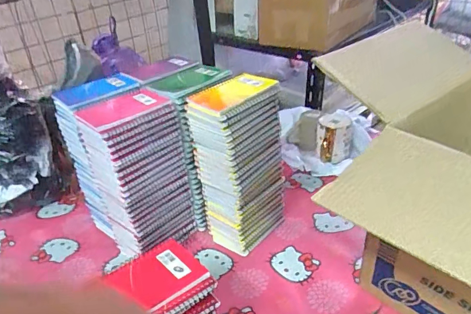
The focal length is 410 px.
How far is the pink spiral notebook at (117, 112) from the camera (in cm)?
64.4
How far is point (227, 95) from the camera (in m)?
0.645
